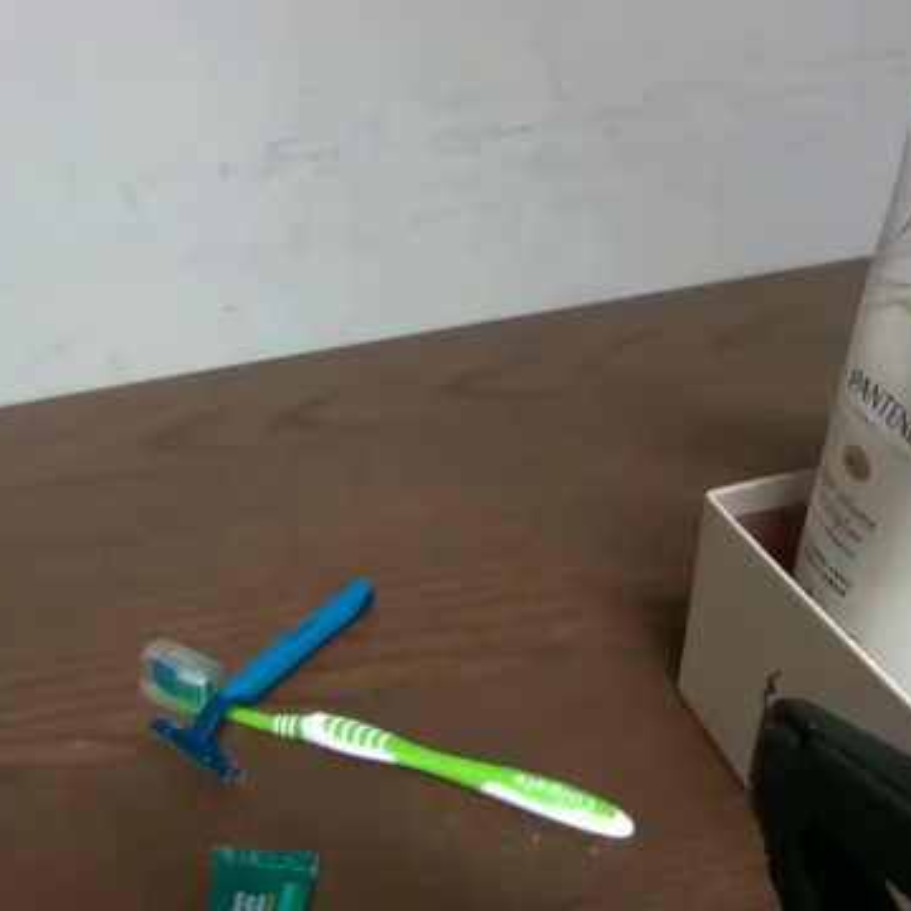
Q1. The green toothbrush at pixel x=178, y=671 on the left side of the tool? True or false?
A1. true

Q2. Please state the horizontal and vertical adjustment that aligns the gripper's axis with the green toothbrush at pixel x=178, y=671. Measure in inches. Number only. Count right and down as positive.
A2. (-2.6, 5.6)

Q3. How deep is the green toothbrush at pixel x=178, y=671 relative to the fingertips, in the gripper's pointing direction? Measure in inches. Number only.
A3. 7.0

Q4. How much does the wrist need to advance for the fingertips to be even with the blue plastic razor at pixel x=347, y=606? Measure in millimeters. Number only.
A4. 226

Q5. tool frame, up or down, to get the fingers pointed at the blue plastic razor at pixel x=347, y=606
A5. down

